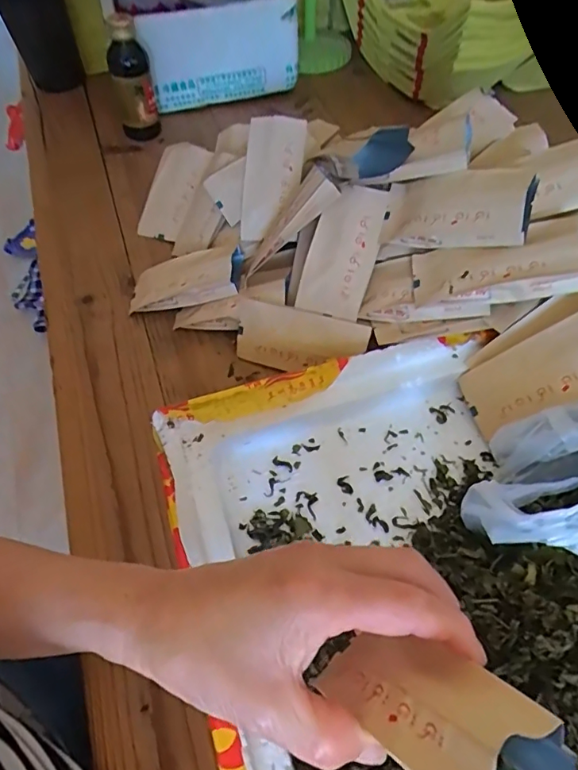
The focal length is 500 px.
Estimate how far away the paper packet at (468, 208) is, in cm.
37.4
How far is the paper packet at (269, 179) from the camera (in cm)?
46.2
